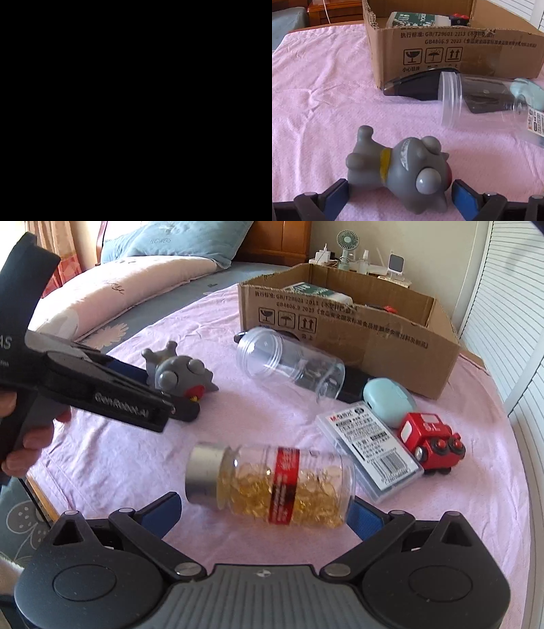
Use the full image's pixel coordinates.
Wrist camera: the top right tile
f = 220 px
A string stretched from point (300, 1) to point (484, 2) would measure 88 cm.
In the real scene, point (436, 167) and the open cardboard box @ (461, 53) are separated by 15 cm, point to point.
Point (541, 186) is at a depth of 16 cm.
